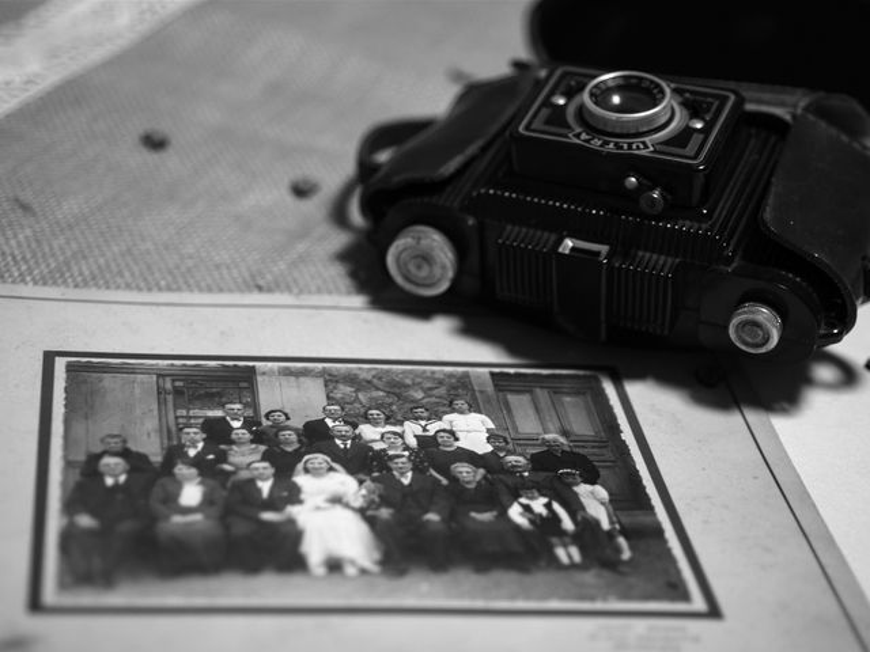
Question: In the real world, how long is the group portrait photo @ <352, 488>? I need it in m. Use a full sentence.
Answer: The span of the group portrait photo @ <352, 488> along its longest direction is 0.190 m.

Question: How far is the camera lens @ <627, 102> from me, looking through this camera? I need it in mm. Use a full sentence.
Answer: From the lens, the camera lens @ <627, 102> is about 609 mm away.

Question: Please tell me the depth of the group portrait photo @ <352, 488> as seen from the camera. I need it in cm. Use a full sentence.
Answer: The group portrait photo @ <352, 488> appears at a camera distance of 57.3 cm.

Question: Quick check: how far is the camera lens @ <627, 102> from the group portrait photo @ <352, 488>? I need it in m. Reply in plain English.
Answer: Straight-line distance, the camera lens @ <627, 102> to the group portrait photo @ <352, 488>: 0.152 m.

